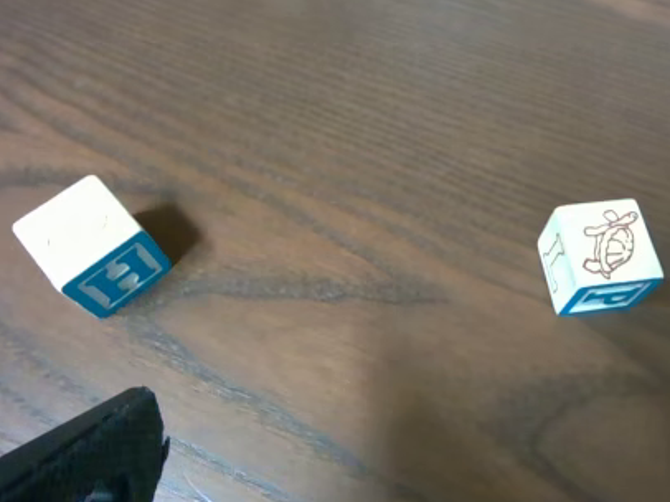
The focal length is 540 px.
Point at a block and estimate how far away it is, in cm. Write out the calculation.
Position in the image: (101, 260)
Edges: (53, 199), (130, 297)
Apparent span = √((130 - 53)² + (297 - 199)²) = 125 px
Actual span ≈ 4.1 cm
Depth = focal length · actual span / apparent span = 540 · 4.1 / 125 = 17.7 cm
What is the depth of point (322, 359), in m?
0.184
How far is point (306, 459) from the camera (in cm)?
17.0
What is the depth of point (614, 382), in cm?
18.5
